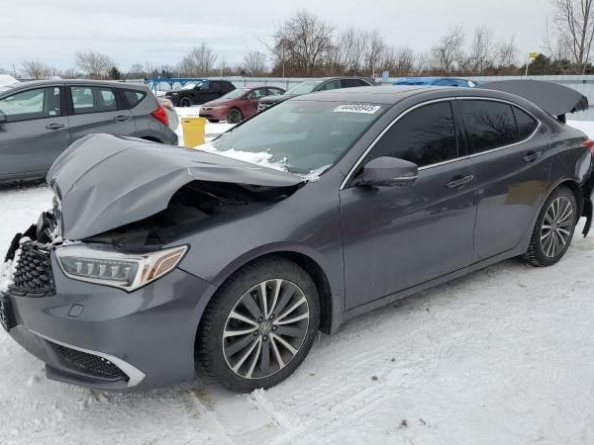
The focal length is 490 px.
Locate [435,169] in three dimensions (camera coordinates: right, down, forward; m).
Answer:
(0.92, -0.35, 3.24)

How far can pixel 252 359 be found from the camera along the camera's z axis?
8.33 feet

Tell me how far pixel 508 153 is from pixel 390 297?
1.55m

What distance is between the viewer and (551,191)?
4092 millimetres

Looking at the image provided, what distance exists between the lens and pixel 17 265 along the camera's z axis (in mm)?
2593

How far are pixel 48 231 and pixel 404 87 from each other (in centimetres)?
269

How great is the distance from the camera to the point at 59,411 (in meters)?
2.44

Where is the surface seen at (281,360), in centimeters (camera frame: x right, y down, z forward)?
(-8, 75, 265)

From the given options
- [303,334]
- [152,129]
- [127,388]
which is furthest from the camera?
[152,129]

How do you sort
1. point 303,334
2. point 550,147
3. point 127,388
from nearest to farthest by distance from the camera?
point 127,388 < point 303,334 < point 550,147

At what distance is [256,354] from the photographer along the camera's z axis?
8.35ft

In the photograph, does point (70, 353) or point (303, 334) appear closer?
point (70, 353)

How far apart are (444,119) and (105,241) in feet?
7.74

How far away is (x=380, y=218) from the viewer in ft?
9.54

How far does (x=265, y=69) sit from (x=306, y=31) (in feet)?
23.7

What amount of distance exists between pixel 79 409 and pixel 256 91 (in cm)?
1808

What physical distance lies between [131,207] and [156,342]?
0.64m

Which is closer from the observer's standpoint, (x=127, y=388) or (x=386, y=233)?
(x=127, y=388)

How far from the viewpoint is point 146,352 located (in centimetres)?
220

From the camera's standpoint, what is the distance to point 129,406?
98.9 inches

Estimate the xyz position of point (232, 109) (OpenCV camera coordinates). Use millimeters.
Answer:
(-2393, -4183, 18111)

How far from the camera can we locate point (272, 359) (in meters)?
2.63
